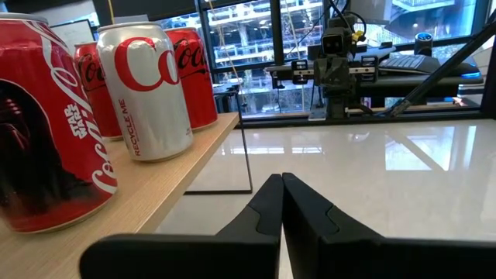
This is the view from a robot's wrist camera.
Which way would you flick the red Coca-Cola can located at (57, 180), left or right from the camera's view, to widen its gap to the silver Diet Coke can located at (135, 47)?
A: right
B: left
B
Hit the silver Diet Coke can located at (135, 47) sideways toward the farthest side edge of the frame. Which way is that, left or right?
A: left
B: right
B
Facing the lens head-on, would the red Coca-Cola can located at (57, 180) be off to your right or left?
A: right
B: left
A
Scanning the photo from top to bottom, which of the silver Diet Coke can located at (135, 47) or the red Coca-Cola can located at (57, 180) would you reach first?
A: the silver Diet Coke can
B: the red Coca-Cola can
A
